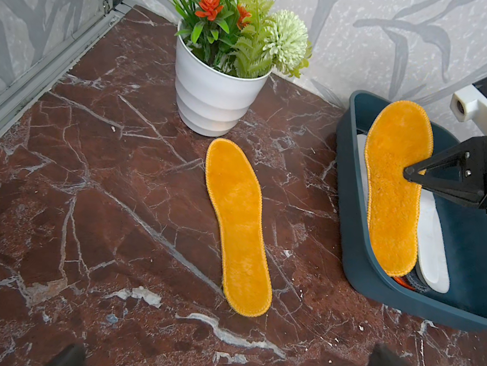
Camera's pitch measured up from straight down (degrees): 41
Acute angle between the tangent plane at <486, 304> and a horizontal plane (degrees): 81
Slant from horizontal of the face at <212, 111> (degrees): 79
